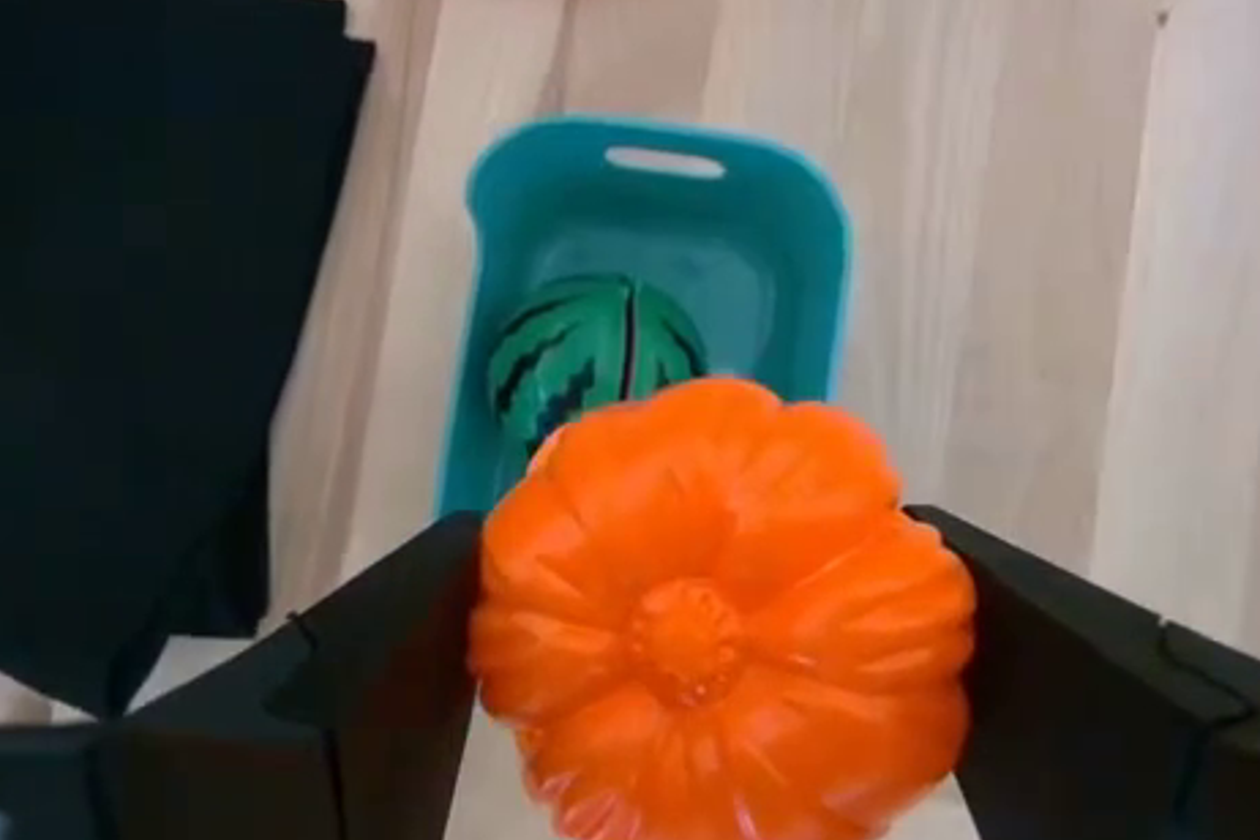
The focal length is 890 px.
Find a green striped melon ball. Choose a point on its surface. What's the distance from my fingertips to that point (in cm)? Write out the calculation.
Where the fingertips would meet: pixel (692, 542), depth ≈ 10.9 cm
Green striped melon ball: pixel (598, 345), depth ≈ 22.5 cm
Forward = object depth - fingertip depth = 22.5 - 10.9 = 11.6 cm
Right of the fingertips ≈ -1.3 cm
Down from the fingertips ≈ -3.0 cm
Total distance = sqrt(forward^2 + right^2 + down^2) = sqrt(11.6^2 + (-1.3)^2 + (-3.0)^2) = 12.1 cm
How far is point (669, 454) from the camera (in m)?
0.083
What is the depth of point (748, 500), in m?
0.080
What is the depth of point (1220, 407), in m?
0.268
